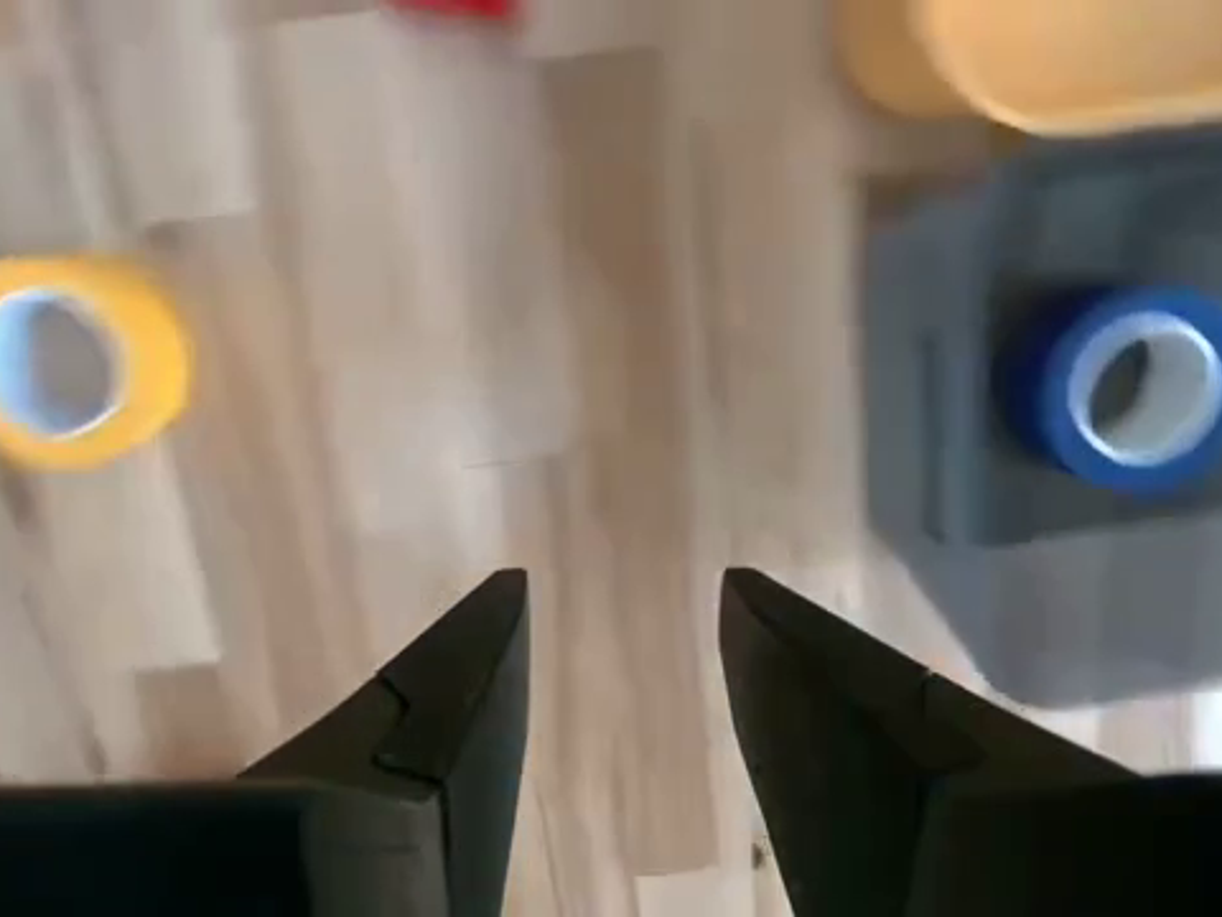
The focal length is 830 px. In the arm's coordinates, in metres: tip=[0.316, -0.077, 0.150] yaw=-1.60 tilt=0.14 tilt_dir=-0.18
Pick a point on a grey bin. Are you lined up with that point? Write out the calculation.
Grey bin: pixel (1078, 587)
Where the gripper would land: (579, 406)
Error right in the image: about 0.178 m
Error up in the image: about -0.066 m
Image right, in the arm's axes = (cos(yaw), sin(yaw)) = (cos(-1.60), sin(-1.60)) = (-0.029, -1.000)
Image up, in the arm's axes = (-sin(yaw), cos(yaw)) = (1.000, -0.029)
Move = error right * image right + error up * image up = 0.178 * (-0.029, -1.000) + (-0.066) * (1.000, -0.029) = (-0.071, -0.176) m
Goal = tip + move = (0.316, -0.077) + (-0.071, -0.176) = (0.245, -0.253) m
Distance to move = sqrt((-0.071)^2 + (-0.176)^2) = 0.190 m
Lined up (within 0.02 m)? 0.190 >= 0.02, so no
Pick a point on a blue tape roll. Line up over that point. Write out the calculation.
Blue tape roll: pixel (1129, 383)
Where the gripper would land: (579, 406)
Error right in the image: about 0.171 m
Error up in the image: about 0.010 m
Image right, in the arm's axes = (cos(yaw), sin(yaw)) = (cos(-1.60), sin(-1.60)) = (-0.029, -1.000)
Image up, in the arm's axes = (-sin(yaw), cos(yaw)) = (1.000, -0.029)
Move = error right * image right + error up * image up = 0.171 * (-0.029, -1.000) + 0.010 * (1.000, -0.029) = (0.005, -0.171) m
Goal = tip + move = (0.316, -0.077) + (0.005, -0.171) = (0.321, -0.248) m
Distance to move = sqrt(0.005^2 + (-0.171)^2) = 0.171 m
Lined up to begin with (within 0.02 m)? 0.171 >= 0.02, so no
